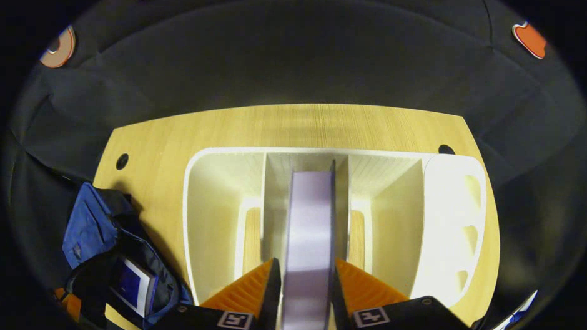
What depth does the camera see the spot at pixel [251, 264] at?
286 millimetres

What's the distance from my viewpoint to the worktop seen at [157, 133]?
428 millimetres

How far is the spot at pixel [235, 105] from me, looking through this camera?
412 millimetres

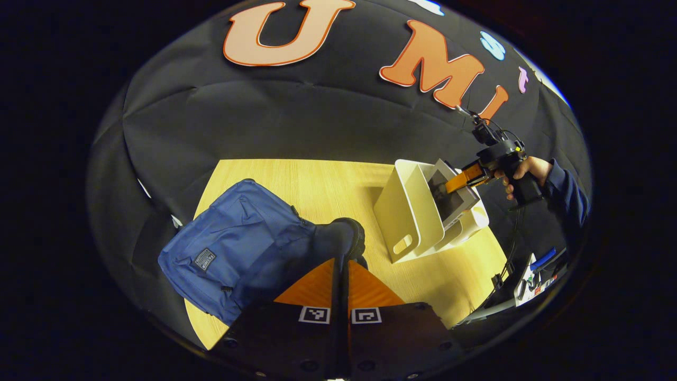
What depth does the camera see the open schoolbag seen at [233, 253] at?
275 millimetres

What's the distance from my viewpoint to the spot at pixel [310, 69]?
317 millimetres

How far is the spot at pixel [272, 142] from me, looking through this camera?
529 millimetres

